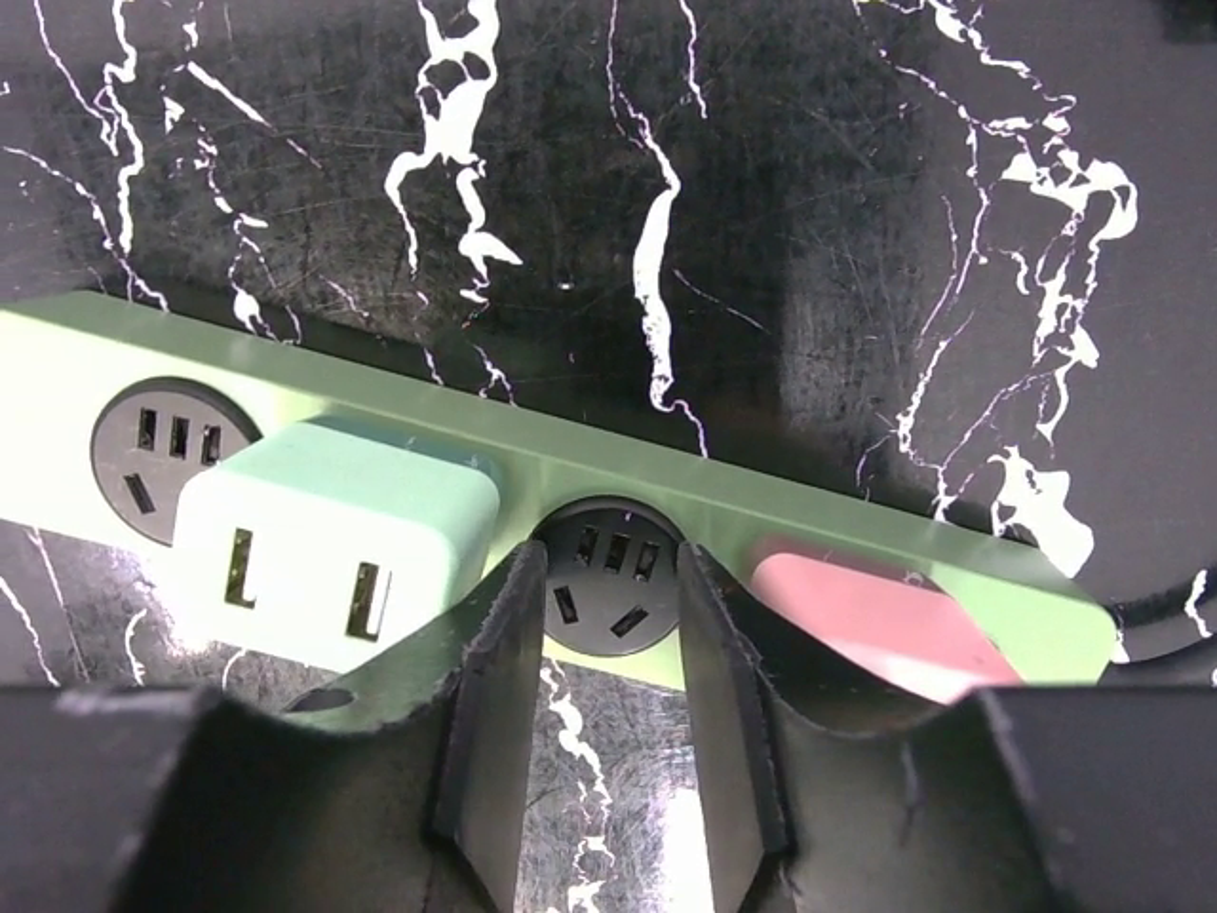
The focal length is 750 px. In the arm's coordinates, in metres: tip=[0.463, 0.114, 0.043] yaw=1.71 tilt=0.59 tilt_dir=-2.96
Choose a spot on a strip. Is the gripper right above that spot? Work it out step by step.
Strip: pixel (628, 463)
Where the gripper would land: (607, 561)
Offset right in the image ≈ 0.004 m
Offset up in the image ≈ 0.018 m
Image right, in the arm's axes = (cos(yaw), sin(yaw)) = (cos(1.71), sin(1.71)) = (-0.139, 0.990)
Image up, in the arm's axes = (-sin(yaw), cos(yaw)) = (-0.990, -0.139)
Move = offset right · image right + offset up · image up = 0.004 · (-0.139, 0.990) + 0.018 · (-0.990, -0.139) = (-0.018, 0.001) m
New position = tip + move = (0.463, 0.114) + (-0.018, 0.001) = (0.445, 0.115) m
Distance to move = √((-0.018)² + 0.001²) = 0.018 m
Lined up (within 0.02 m)? 0.018 < 0.02, so yes
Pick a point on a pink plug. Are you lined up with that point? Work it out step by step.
Pink plug: pixel (866, 617)
Where the gripper would land: (607, 561)
Offset right in the image ≈ 0.046 m
Offset up in the image ≈ -0.001 m
Image right, in the arm's axes = (cos(yaw), sin(yaw)) = (cos(1.71), sin(1.71)) = (-0.139, 0.990)
Image up, in the arm's axes = (-sin(yaw), cos(yaw)) = (-0.990, -0.139)
Move = offset right · image right + offset up · image up = 0.046 · (-0.139, 0.990) + (-0.001) · (-0.990, -0.139) = (-0.005, 0.046) m
New position = tip + move = (0.463, 0.114) + (-0.005, 0.046) = (0.458, 0.160) m
Distance to move = √((-0.005)² + 0.046²) = 0.046 m
Lined up (within 0.02 m)? 0.046 ≥ 0.02, so no
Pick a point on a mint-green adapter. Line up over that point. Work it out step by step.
Mint-green adapter: pixel (345, 543)
Where the gripper would land: (607, 561)
Offset right in the image ≈ -0.034 m
Offset up in the image ≈ 0.022 m
Image right, in the arm's axes = (cos(yaw), sin(yaw)) = (cos(1.71), sin(1.71)) = (-0.139, 0.990)
Image up, in the arm's axes = (-sin(yaw), cos(yaw)) = (-0.990, -0.139)
Move = offset right · image right + offset up · image up = -0.034 · (-0.139, 0.990) + 0.022 · (-0.990, -0.139) = (-0.017, -0.037) m
New position = tip + move = (0.463, 0.114) + (-0.017, -0.037) = (0.446, 0.077) m
Distance to move = √((-0.017)² + (-0.037)²) = 0.041 m
Already lined up (within 0.02 m)? 0.041 ≥ 0.02, so no
